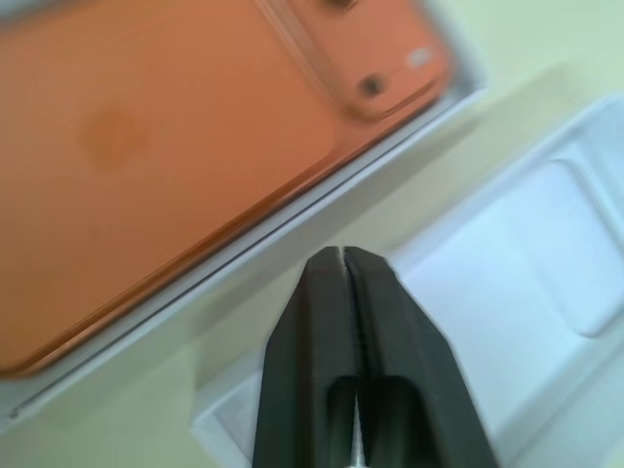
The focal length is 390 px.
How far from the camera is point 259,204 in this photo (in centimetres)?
11.4

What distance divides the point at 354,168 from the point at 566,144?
11.0cm

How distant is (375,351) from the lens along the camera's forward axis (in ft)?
0.201

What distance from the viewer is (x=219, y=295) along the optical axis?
0.127 m

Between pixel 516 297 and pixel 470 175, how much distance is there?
53mm

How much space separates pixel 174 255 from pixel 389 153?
8.1cm

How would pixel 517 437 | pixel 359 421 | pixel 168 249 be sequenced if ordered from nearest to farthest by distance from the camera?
1. pixel 359 421
2. pixel 168 249
3. pixel 517 437

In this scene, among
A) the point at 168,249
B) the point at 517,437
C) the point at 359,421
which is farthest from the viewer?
the point at 517,437

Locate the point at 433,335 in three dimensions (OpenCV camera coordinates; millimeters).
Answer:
(22, 18, 67)

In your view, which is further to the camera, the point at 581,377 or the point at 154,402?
the point at 581,377

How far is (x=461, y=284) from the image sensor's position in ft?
0.487

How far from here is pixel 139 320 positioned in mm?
110

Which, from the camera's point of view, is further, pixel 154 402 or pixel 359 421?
pixel 154 402

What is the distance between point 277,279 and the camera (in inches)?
5.21

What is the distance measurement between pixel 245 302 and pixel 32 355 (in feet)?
0.194

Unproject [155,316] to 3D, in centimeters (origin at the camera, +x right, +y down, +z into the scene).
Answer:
(-4.4, 2.4, 11.1)

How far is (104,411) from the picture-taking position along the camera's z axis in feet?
0.374

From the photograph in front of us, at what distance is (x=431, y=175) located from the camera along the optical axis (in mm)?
153

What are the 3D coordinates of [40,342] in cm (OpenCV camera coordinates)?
(-6.8, 2.8, 9.7)

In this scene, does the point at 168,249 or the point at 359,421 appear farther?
the point at 168,249

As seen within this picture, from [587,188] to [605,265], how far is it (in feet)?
0.115

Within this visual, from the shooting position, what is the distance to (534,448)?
148mm
